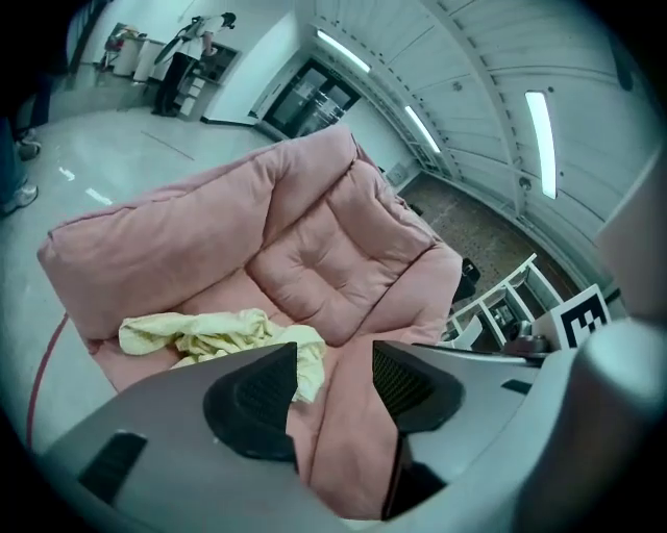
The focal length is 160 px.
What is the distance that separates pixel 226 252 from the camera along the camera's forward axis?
0.263 metres

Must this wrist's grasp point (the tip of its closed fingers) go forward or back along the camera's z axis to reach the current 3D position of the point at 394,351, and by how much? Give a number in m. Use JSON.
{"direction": "back", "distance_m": 0.036}

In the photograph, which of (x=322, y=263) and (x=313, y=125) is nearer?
(x=322, y=263)

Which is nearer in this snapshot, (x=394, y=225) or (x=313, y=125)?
(x=394, y=225)

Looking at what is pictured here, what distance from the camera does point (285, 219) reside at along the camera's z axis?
1.248 feet

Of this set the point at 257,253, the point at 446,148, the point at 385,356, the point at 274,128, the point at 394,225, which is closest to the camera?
the point at 385,356

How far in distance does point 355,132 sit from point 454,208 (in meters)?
3.137

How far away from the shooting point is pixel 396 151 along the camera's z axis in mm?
3700

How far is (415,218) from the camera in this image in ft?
1.554

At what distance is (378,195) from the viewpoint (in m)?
0.432

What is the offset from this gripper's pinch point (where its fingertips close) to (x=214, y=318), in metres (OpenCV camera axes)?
(-0.194, 0.027, 0.092)

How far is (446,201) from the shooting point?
3.209 m

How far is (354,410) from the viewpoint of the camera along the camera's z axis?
244mm

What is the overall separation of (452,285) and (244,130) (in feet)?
14.190

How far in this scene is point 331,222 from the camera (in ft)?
1.464

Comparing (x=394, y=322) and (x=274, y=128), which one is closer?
(x=394, y=322)

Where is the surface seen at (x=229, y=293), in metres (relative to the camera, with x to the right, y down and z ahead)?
(-0.228, 0.059, 0.303)

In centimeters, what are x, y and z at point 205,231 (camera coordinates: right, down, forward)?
(-20.0, -5.3, 20.2)

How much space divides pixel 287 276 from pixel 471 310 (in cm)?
270.7

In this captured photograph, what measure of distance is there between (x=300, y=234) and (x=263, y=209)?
0.125 metres

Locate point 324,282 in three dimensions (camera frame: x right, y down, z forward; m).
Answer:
(-0.030, 0.050, 0.460)

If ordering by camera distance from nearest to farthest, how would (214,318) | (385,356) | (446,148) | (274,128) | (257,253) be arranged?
(385,356)
(214,318)
(257,253)
(446,148)
(274,128)

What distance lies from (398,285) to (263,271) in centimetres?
38.6

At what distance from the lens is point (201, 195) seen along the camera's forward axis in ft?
0.644

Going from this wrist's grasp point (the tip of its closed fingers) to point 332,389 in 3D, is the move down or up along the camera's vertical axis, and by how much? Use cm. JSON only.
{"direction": "down", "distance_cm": 23.7}

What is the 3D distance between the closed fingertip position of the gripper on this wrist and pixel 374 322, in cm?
35.3

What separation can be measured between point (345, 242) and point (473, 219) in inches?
143.14
